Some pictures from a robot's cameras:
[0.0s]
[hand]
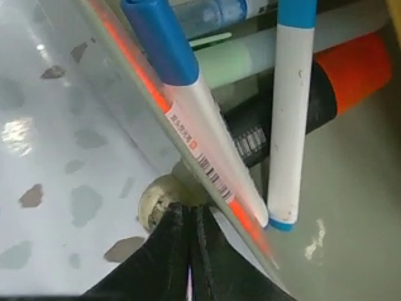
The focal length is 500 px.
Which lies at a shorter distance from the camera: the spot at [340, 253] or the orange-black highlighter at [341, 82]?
The nearer one is the orange-black highlighter at [341, 82].
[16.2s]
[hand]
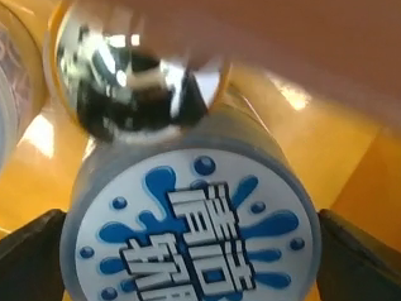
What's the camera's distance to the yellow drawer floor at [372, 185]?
It's about 17.9 cm away.
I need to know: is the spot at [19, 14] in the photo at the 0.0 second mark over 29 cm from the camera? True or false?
False
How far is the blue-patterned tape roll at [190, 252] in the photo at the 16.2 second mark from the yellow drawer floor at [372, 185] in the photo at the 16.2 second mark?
Close to 8.9 cm.
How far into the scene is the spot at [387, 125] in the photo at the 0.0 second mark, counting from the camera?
I'd estimate 22.5 cm.
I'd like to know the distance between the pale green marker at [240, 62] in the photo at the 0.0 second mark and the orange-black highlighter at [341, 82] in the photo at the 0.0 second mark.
It comes to 4.2 cm.
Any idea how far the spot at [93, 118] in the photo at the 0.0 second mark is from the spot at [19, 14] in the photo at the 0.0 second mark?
approx 4.9 cm
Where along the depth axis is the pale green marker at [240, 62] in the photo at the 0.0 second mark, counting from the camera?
Close to 17.0 cm.
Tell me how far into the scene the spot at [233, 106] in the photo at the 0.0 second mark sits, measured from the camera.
Approximately 19.4 cm.
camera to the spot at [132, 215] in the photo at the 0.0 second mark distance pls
It's 22.9 cm away.
